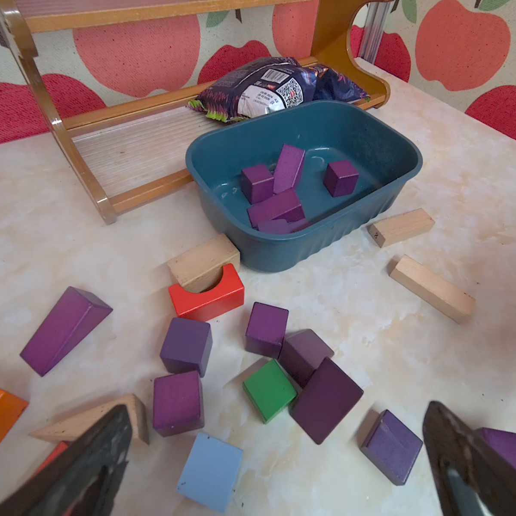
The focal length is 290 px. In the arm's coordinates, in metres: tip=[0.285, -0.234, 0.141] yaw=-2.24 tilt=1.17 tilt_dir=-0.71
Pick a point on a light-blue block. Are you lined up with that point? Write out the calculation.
Light-blue block: at (209, 470)
Going straight down, the gripper lands at: (256, 465)
Error right in the image ≈ -0.028 m
Error up in the image ≈ -0.005 m
Image right, in the arm's axes = (cos(yaw), sin(yaw)) = (cos(-2.24), sin(-2.24)) = (-0.620, -0.784)
Image up, in the arm's axes = (-sin(yaw), cos(yaw)) = (0.784, -0.620)
Move = error right * image right + error up * image up = -0.028 * (-0.620, -0.784) + (-0.005) * (0.784, -0.620) = (0.013, 0.025) m
New position = tip + move = (0.285, -0.234) + (0.013, 0.025) = (0.298, -0.209) m
Length of the move = sqrt(0.013^2 + 0.025^2) = 0.028 m
Lined up (within 0.02 m)? 0.028 >= 0.02, so no
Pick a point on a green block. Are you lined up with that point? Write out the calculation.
Green block: at (270, 394)
Going straight down, the gripper lands at: (256, 465)
Error right in the image ≈ 0.009 m
Error up in the image ≈ 0.038 m
Image right, in the arm's axes = (cos(yaw), sin(yaw)) = (cos(-2.24), sin(-2.24)) = (-0.620, -0.784)
Image up, in the arm's axes = (-sin(yaw), cos(yaw)) = (0.784, -0.620)
Move = error right * image right + error up * image up = 0.009 * (-0.620, -0.784) + 0.038 * (0.784, -0.620) = (0.024, -0.031) m
New position = tip + move = (0.285, -0.234) + (0.024, -0.031) = (0.309, -0.265) m
Length of the move = sqrt(0.024^2 + (-0.031)^2) = 0.039 m
Lined up (within 0.02 m)? 0.039 >= 0.02, so no
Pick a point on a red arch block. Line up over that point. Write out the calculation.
Red arch block: at (207, 296)
Going straight down, the gripper lands at: (256, 465)
Error right in the image ≈ -0.044 m
Error up in the image ≈ 0.104 m
Image right, in the arm's axes = (cos(yaw), sin(yaw)) = (cos(-2.24), sin(-2.24)) = (-0.620, -0.784)
Image up, in the arm's axes = (-sin(yaw), cos(yaw)) = (0.784, -0.620)
Move = error right * image right + error up * image up = -0.044 * (-0.620, -0.784) + 0.104 * (0.784, -0.620) = (0.109, -0.030) m
New position = tip + move = (0.285, -0.234) + (0.109, -0.030) = (0.394, -0.264) m
Length of the move = sqrt(0.109^2 + (-0.030)^2) = 0.113 m
Lined up to begin with (within 0.02 m)? 0.113 >= 0.02, so no
